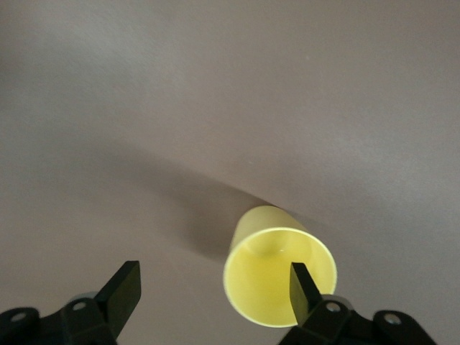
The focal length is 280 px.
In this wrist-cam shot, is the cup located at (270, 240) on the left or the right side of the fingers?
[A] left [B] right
B
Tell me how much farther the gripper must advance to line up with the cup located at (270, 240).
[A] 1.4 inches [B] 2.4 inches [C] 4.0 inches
C
